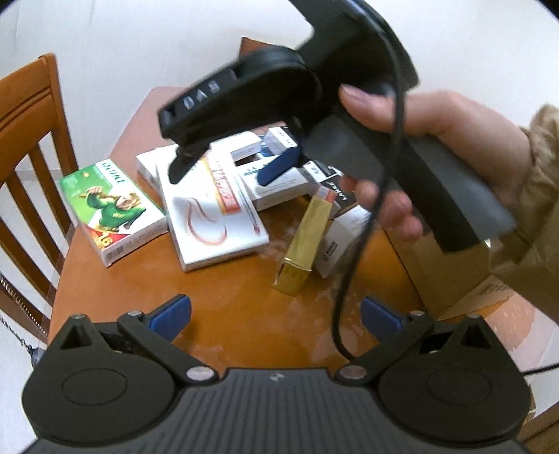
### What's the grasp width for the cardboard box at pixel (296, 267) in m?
I'd put it at 0.023 m.

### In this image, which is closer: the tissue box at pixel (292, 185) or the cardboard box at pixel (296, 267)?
The cardboard box is nearer.

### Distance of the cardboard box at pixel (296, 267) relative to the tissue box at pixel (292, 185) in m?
The distance is about 0.121 m.

